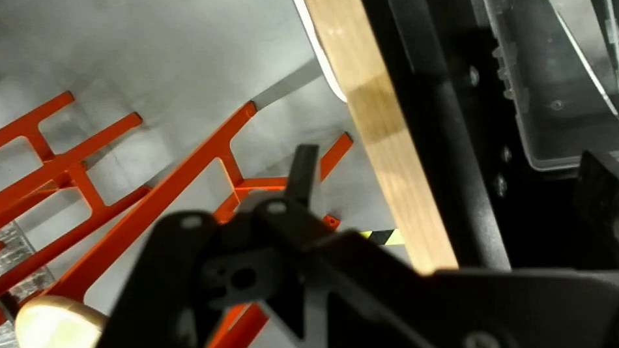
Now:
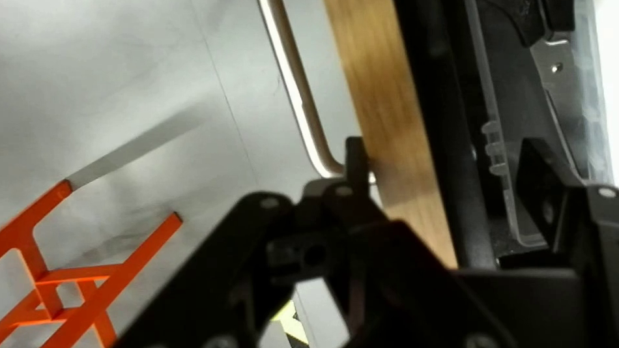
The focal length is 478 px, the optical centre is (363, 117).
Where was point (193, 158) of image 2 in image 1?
hidden
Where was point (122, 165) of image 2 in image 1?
[298, 87]
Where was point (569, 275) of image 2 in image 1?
on the gripper
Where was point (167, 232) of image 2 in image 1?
[340, 151]
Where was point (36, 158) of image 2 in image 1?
[226, 81]
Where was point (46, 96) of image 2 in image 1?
[233, 24]
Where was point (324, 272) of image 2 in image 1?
on the gripper
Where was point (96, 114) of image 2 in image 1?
[274, 39]
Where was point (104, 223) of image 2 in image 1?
[283, 141]
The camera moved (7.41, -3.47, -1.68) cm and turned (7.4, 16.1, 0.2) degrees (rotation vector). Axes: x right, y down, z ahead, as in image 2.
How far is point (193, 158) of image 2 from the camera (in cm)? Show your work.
Match in image 1: hidden, so can't triangulate
Estimated depth ≈ 108.1 cm
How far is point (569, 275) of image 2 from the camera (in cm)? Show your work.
Match in image 1: it moves with the camera, so can't triangulate
Estimated depth ≈ 9.8 cm
